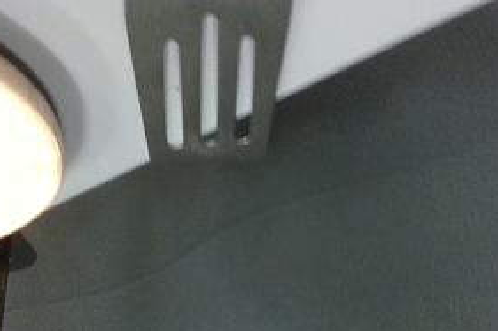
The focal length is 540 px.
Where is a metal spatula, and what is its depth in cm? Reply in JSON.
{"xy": [158, 22], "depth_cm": 14.2}
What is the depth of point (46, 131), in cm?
14.8
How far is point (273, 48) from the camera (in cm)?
15.4
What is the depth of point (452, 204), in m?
0.296
